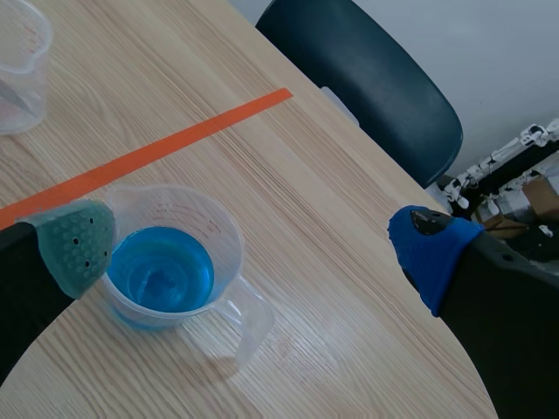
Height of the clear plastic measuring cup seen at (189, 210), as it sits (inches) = 3.4
